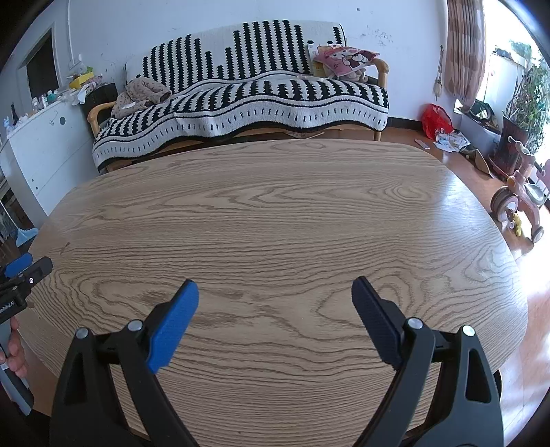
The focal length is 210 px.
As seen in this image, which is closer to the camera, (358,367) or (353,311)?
(358,367)

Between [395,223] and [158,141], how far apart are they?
105.1cm

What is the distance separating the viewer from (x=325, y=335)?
0.598 ft

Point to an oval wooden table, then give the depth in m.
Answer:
(275, 213), 0.301 m

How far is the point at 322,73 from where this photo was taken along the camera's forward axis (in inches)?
41.48

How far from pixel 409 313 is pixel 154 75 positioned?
1770 mm

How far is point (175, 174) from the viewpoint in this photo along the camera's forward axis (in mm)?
405

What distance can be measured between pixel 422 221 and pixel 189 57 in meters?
1.594

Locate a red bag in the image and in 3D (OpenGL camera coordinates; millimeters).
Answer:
[437, 120], at (1572, 1027, -1417)

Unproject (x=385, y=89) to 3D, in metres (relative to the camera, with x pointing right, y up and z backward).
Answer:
(0.572, 0.714, -0.828)

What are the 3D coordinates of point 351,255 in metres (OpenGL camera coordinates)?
(0.091, -0.036, -0.243)

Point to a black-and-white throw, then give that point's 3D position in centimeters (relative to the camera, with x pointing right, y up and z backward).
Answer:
(241, 103), at (-15.6, 54.5, -81.9)

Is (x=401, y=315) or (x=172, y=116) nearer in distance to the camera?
(x=401, y=315)

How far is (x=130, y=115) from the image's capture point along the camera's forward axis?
0.880m

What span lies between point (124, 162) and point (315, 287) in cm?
120.5

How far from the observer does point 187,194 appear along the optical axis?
0.352 meters

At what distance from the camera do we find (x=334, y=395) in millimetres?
139

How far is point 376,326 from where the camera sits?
0.078m

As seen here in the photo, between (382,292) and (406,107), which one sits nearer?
(382,292)

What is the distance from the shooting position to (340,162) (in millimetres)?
388
